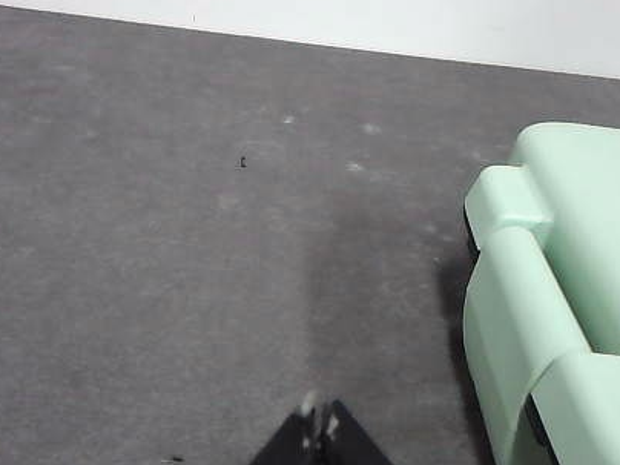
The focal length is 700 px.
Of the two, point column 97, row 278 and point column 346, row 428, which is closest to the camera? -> point column 346, row 428
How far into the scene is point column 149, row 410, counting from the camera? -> around 26.4 cm
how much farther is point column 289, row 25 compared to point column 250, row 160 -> around 21.9 cm
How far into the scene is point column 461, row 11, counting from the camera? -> around 67.1 cm
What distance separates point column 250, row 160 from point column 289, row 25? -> around 26.7 cm
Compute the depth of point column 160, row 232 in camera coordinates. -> around 37.1 cm
